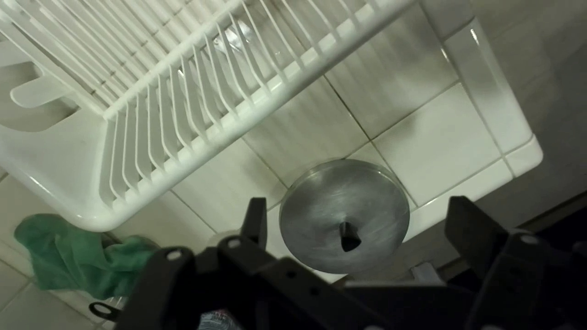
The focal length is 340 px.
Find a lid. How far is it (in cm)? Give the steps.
Location: (337, 202)
Endpoints: (279, 216), (409, 216)
Apparent size = 409 - 279 = 130 px
Real size ≈ 15.0 cm
Depth = focal length · real size / apparent size = 340 · 15.0 / 130 = 39.2 cm
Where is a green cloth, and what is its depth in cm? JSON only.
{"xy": [83, 256], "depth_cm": 40.4}
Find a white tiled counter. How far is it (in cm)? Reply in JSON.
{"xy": [435, 142], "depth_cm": 37.5}
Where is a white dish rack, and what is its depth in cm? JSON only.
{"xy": [250, 115], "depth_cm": 24.8}
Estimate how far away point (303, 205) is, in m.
0.383
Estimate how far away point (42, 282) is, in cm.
44.3
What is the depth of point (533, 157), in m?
0.384
